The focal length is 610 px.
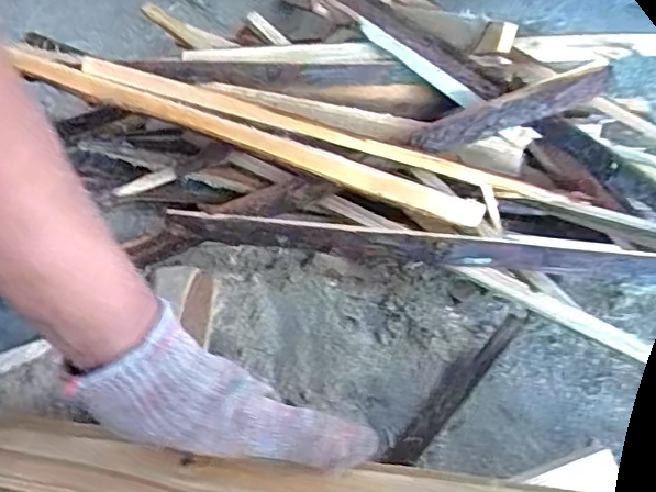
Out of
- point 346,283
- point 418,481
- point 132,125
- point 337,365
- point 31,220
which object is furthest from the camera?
point 132,125

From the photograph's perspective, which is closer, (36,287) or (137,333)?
(36,287)

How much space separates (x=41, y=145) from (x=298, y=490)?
0.207 m

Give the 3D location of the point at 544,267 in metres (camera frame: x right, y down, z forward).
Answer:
(0.170, 0.017, 0.482)

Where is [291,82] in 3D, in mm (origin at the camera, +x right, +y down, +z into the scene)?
(-35, -157, 590)

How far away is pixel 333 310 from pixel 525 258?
165 millimetres

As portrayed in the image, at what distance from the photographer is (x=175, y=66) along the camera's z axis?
0.604m

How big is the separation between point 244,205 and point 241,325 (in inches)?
4.28

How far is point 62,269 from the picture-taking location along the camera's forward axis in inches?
10.86

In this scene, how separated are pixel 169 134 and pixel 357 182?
0.848ft

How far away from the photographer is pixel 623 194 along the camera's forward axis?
490mm

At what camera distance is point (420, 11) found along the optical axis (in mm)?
658

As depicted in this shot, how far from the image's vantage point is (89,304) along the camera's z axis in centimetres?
28.7

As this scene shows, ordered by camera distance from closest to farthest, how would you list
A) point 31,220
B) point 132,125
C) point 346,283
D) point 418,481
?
point 31,220, point 418,481, point 346,283, point 132,125

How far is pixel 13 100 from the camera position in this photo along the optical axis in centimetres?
24.7

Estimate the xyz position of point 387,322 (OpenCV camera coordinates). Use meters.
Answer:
(0.050, 0.064, 0.514)

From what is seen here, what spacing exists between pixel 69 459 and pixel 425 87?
43.0cm

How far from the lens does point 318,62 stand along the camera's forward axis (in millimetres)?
624

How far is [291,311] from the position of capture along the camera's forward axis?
53.5 centimetres

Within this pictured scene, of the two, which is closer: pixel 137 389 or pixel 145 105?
pixel 137 389

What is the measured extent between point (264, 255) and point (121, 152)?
188 mm

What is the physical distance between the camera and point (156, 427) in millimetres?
305

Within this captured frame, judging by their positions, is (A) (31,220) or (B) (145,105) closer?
(A) (31,220)
